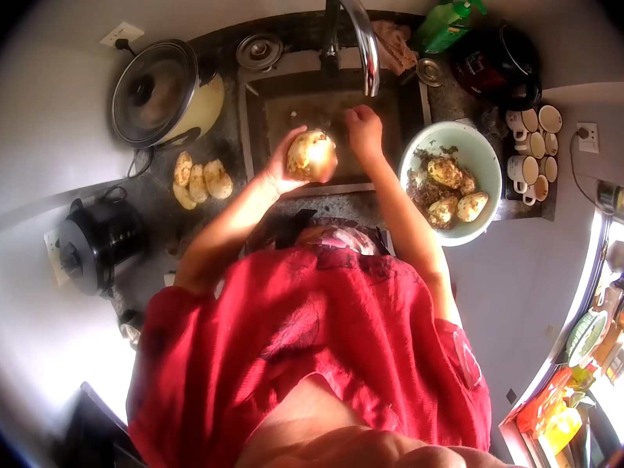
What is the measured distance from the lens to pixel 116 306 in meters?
0.66

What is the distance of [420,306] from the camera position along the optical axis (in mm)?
260

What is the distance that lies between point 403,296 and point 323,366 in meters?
0.13

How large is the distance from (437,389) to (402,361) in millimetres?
52

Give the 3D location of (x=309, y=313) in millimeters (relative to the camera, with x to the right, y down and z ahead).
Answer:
(-3, 78, 229)

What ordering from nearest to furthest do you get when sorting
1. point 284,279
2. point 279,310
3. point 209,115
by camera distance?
point 279,310 < point 284,279 < point 209,115

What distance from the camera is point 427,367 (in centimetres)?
19.5

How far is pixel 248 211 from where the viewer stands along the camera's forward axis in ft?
1.32

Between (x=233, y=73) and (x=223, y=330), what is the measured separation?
24.02 inches

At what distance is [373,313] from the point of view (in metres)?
0.22

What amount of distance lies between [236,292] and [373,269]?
166 mm

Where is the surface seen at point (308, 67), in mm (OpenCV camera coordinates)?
(-12, -410, 488)

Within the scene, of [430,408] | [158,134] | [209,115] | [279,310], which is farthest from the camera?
[209,115]

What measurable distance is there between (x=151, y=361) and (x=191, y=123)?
452 mm

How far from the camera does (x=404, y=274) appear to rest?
28.9cm

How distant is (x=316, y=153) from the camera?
0.36 metres

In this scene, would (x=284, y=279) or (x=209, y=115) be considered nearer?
(x=284, y=279)

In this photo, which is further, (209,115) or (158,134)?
(209,115)

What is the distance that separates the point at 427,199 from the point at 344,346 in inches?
19.04

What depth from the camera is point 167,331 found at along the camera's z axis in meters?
0.20

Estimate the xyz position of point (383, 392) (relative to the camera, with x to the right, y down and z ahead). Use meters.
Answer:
(0.059, 0.134, 0.163)

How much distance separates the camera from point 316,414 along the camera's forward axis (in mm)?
153
